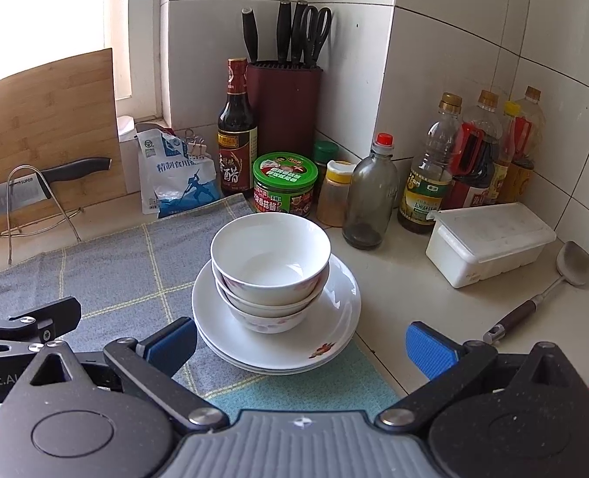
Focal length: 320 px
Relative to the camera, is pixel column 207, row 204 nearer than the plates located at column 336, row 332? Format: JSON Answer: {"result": false}
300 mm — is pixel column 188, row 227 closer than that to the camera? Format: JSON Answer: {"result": false}
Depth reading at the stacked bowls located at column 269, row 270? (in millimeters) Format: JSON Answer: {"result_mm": 321}
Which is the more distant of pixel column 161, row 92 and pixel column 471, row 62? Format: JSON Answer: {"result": "pixel column 161, row 92"}
